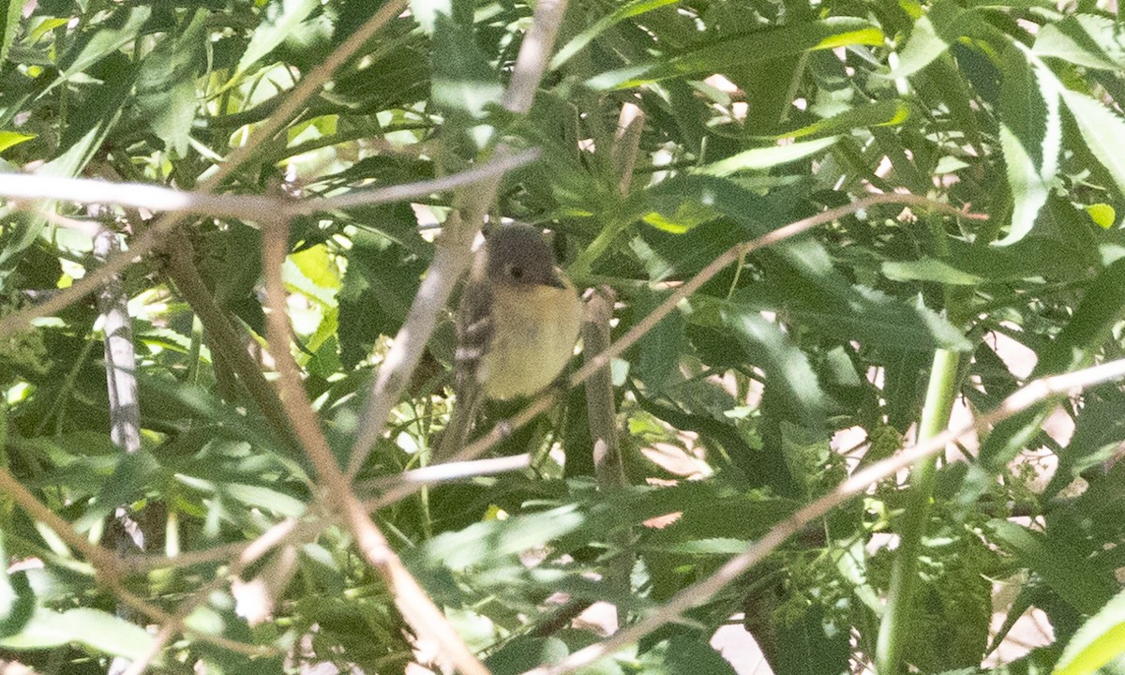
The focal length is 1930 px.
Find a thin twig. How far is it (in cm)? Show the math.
Pixel: (673, 300)
Edges: (389, 494), (938, 202)
Size in the image = sqrt((938 - 389)**2 + (494 - 202)**2) = 622 px
Real size ~ 26.8 cm
Depth = focal length * real size / size in the image = 1930 * 26.8 / 622 = 83.2 cm
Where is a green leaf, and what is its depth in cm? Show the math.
Pixel: (748, 51)
Edges: (586, 84), (877, 26)
Size in the image = sqrt((877 - 586)**2 + (84 - 26)**2) = 297 px
Real size ~ 13.1 cm
Depth = focal length * real size / size in the image = 1930 * 13.1 / 297 = 85.1 cm
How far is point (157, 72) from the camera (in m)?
0.961
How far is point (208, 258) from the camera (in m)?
1.133
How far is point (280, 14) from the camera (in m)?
0.875
